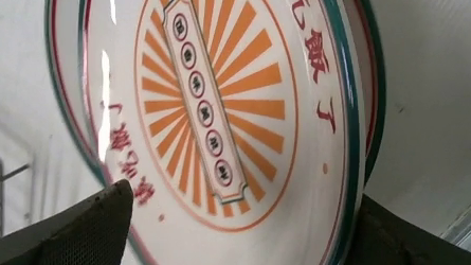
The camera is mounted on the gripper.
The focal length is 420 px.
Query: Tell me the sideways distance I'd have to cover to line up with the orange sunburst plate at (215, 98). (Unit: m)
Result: 0.011 meters left
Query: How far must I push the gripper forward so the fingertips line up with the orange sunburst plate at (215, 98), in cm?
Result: 5.6 centimeters
